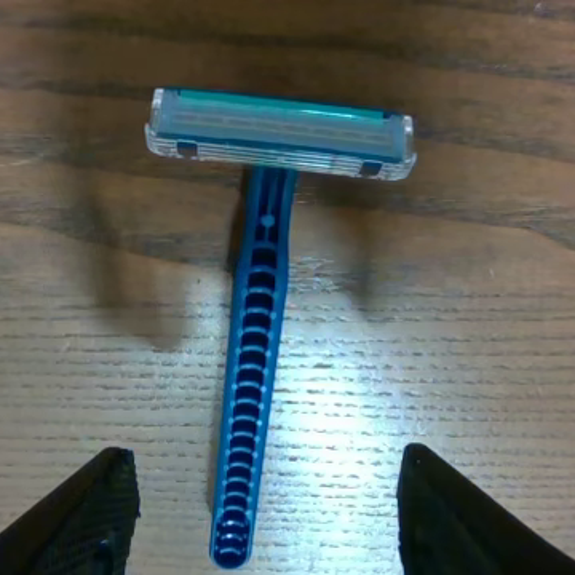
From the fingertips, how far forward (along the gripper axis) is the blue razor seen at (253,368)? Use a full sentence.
Along the tool axis, the blue razor seen at (253,368) sits beyond the tool tip by 2.0 cm.

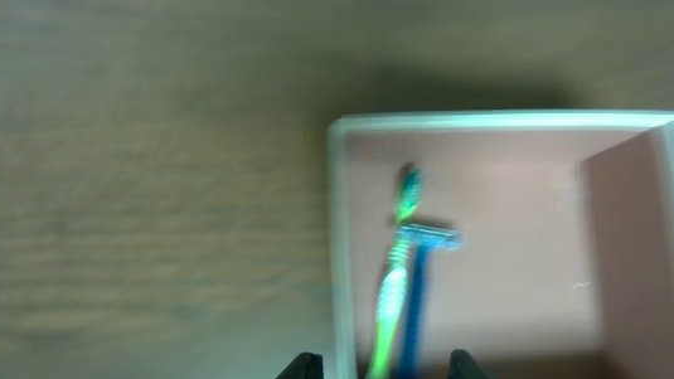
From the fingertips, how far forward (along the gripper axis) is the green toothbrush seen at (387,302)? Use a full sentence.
Along the tool axis, the green toothbrush seen at (387,302) sits beyond the tool tip by 15.4 cm.

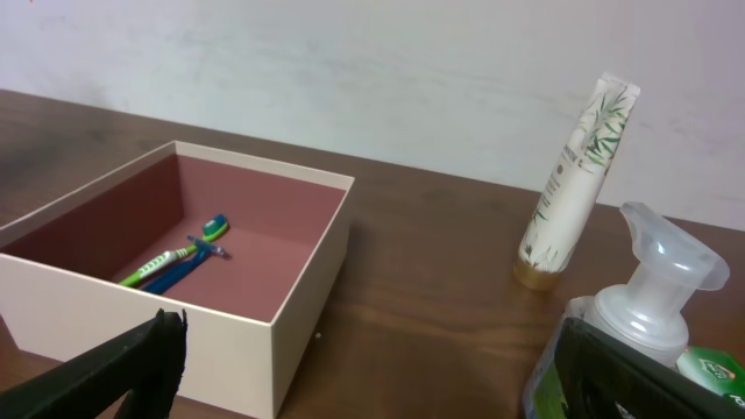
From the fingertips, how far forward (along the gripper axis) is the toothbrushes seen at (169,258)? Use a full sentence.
Along the tool axis, the toothbrushes seen at (169,258) sits beyond the tool tip by 21.4 cm.

